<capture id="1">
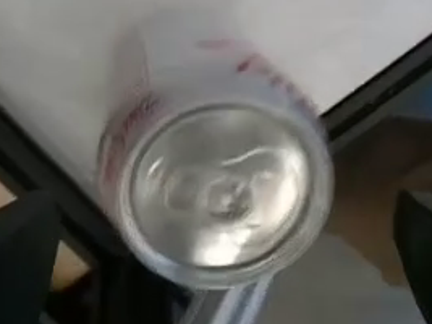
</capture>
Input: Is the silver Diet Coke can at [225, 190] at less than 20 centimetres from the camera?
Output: Yes.
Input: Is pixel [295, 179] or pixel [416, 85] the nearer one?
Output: Pixel [295, 179].
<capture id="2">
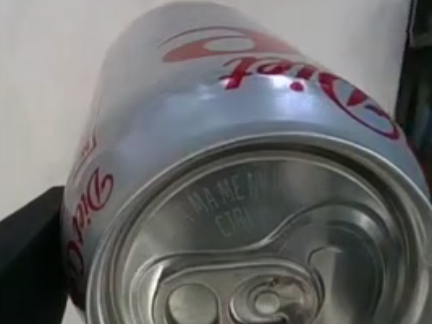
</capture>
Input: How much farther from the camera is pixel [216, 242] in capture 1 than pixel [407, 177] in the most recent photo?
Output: 6.6 centimetres.
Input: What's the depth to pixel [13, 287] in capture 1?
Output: Approx. 8.5 centimetres.
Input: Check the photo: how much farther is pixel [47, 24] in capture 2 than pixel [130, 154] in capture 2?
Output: Approx. 23.8 centimetres.
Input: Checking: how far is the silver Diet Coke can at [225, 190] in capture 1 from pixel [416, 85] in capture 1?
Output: Approx. 17.1 centimetres.
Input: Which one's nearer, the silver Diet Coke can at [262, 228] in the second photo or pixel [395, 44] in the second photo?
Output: The silver Diet Coke can at [262, 228] in the second photo.
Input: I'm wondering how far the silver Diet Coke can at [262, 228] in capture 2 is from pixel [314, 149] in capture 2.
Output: Approx. 1.6 centimetres.
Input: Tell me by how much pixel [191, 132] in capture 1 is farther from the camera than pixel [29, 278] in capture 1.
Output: Approx. 4.7 centimetres.
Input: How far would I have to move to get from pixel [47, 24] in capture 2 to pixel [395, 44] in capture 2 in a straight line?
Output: Approx. 23.9 centimetres.
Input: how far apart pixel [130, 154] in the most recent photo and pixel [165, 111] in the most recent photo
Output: Approx. 0.9 centimetres.
